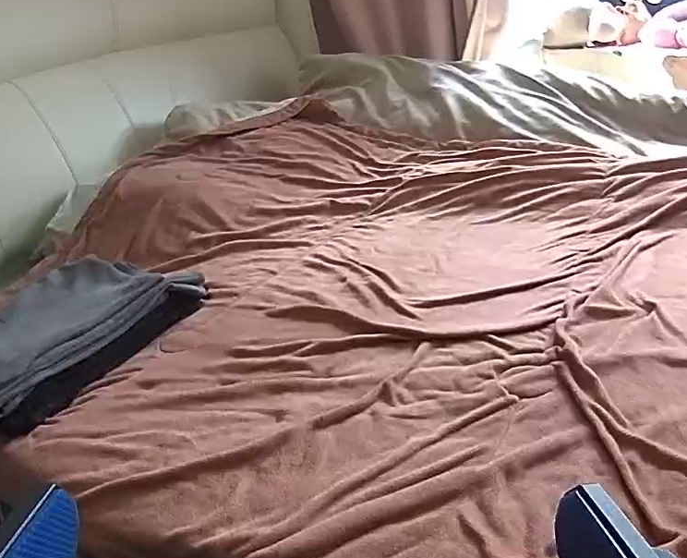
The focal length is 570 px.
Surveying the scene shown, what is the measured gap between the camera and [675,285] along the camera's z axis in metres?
0.535

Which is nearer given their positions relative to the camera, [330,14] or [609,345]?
[609,345]

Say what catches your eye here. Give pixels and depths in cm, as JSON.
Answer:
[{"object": "bedspread", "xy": [509, 347], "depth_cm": 48.5}]

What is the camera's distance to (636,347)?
447 millimetres

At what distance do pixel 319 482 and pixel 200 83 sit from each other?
1.341m

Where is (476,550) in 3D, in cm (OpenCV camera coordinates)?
(7.7, 15.2, 30.0)

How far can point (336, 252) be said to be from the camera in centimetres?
76.2

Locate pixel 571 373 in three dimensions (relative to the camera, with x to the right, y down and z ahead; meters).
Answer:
(0.177, 0.071, 0.426)

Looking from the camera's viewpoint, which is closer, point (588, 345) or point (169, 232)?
point (588, 345)

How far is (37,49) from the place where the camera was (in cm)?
104.9

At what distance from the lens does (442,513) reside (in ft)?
1.086

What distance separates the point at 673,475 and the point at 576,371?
13.1cm

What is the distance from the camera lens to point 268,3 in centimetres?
177.5

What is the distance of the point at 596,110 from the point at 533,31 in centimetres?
65.0

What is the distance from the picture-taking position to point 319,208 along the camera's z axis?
3.052 ft

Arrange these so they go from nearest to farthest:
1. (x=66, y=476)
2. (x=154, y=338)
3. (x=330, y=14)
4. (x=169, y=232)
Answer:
1. (x=66, y=476)
2. (x=154, y=338)
3. (x=169, y=232)
4. (x=330, y=14)

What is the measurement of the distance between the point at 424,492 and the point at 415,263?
0.383m

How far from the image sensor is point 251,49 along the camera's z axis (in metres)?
1.688
